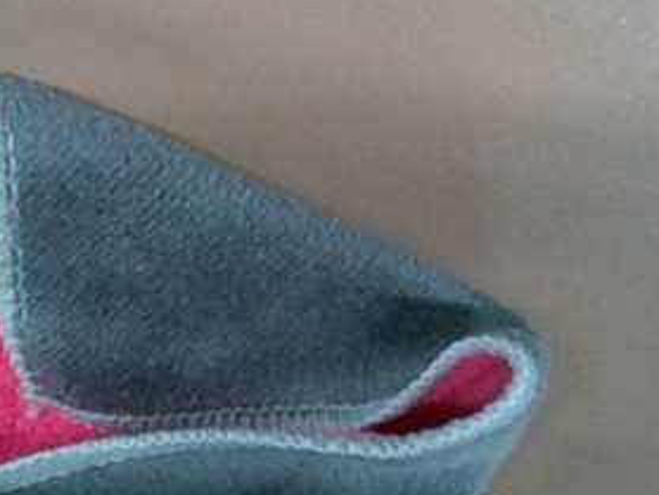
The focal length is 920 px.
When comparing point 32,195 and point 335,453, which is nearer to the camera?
point 32,195

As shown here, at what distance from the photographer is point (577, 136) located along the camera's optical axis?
181 mm

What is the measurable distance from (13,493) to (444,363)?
8.0cm

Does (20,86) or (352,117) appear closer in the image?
(20,86)

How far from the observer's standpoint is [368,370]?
0.593 feet

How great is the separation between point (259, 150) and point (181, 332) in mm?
38

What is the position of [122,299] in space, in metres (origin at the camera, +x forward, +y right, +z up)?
(0.167, -0.038, -0.009)

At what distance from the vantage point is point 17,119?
5.84 inches

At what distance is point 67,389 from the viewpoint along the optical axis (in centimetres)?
17.0

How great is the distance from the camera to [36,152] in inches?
5.86

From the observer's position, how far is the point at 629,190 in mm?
186

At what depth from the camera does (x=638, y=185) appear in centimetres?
18.5

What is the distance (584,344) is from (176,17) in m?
0.105

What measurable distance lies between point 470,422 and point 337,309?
3.2 centimetres

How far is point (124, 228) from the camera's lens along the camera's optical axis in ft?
0.526

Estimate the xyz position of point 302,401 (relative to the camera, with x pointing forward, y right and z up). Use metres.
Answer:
(0.182, -0.006, -0.030)

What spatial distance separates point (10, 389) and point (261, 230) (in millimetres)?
60

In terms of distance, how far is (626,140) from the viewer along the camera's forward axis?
0.183 m

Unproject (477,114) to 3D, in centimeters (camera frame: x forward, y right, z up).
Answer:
(17.8, 2.8, 2.6)
